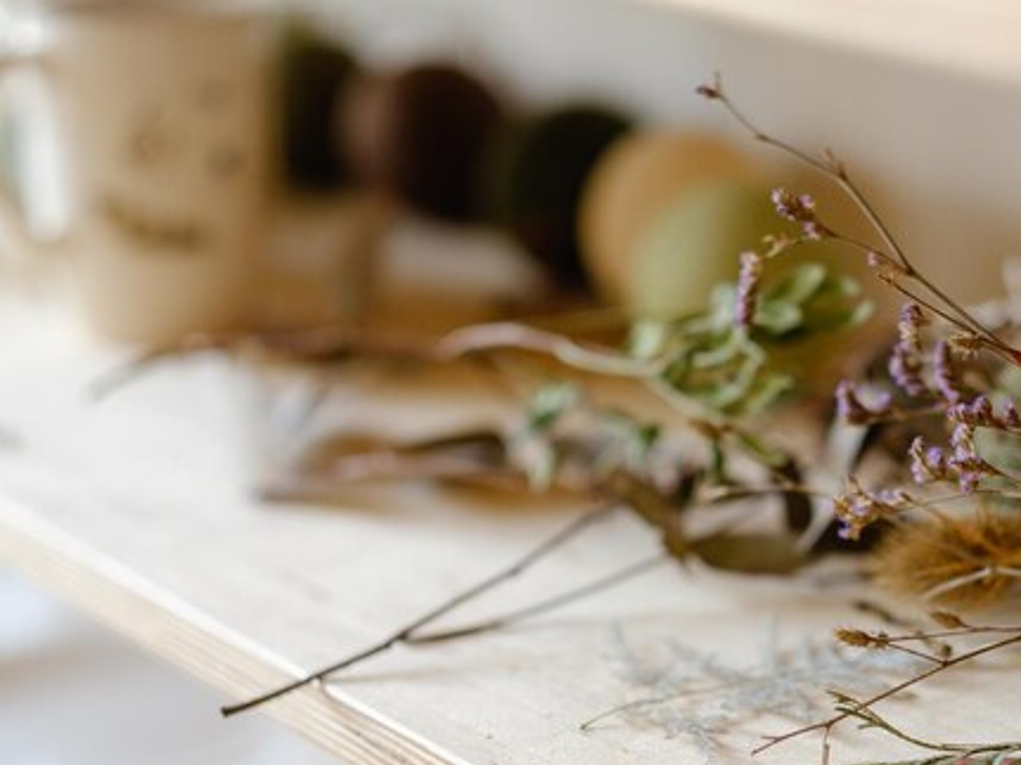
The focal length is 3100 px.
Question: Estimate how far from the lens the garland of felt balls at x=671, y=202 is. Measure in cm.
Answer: 100

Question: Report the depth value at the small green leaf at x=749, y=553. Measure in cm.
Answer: 80

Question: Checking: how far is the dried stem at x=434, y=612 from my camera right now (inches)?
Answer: 31

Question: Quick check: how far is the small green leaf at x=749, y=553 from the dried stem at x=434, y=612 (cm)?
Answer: 8

